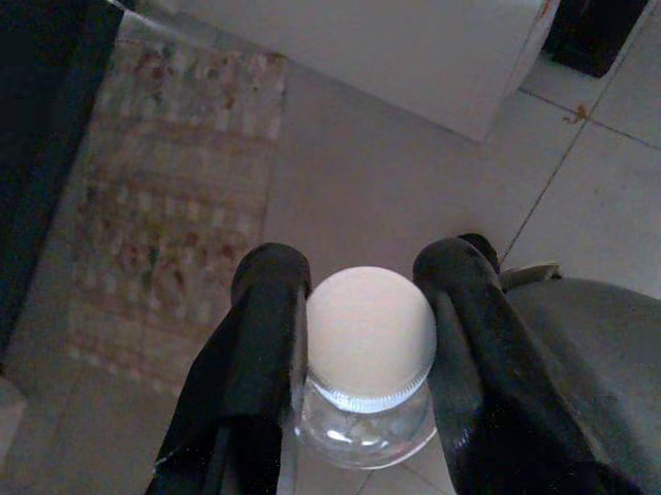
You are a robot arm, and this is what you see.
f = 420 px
Quick one: depth of the spot at (75, 328)? Reply in plain English. -> It's roughly 821 mm from the lens.
How far does the spot at (348, 398) lie from the point of view of this shot? Reply in plain English. -> About 78 mm.
the depth at the spot at (293, 121)? Reply in plain English. -> 658 mm, roughly.
How far back from the lens is the spot at (164, 35)? Reply in plain English. -> It's about 724 mm away.
What's the z-distance of the spot at (312, 405) from the camera? Reply in plain English. -> Close to 91 mm.
how far away is the spot at (627, 255) from the camera in this shot
Reply in plain English. -> Looks like 535 mm.
What depth would a depth sensor at the camera report for the spot at (43, 298)? Reply in plain English. -> The depth is 843 mm.
